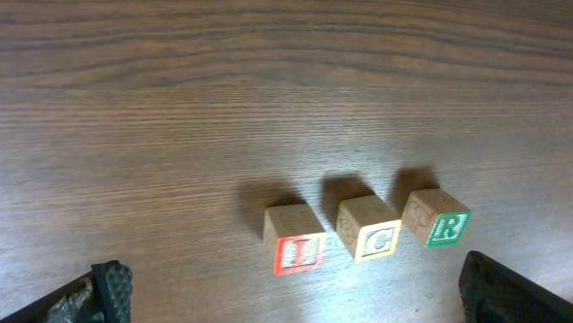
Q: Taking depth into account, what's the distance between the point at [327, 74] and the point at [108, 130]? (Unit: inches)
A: 4.6 in
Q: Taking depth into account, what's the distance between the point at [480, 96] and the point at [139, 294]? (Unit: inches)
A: 9.0 in
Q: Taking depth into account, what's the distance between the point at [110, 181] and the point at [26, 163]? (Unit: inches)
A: 1.4 in
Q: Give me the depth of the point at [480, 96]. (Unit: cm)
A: 21.2 cm
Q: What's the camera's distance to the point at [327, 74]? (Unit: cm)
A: 17.3 cm
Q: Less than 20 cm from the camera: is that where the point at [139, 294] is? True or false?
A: true
